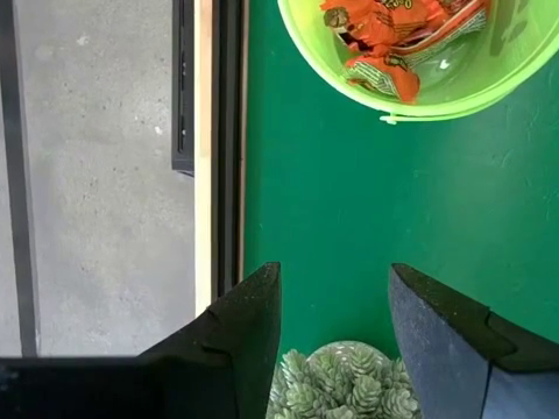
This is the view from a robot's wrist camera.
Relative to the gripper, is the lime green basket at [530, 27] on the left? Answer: No
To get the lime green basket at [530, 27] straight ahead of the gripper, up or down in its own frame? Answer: Up
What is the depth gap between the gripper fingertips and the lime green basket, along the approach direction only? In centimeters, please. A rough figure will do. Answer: About 13 cm
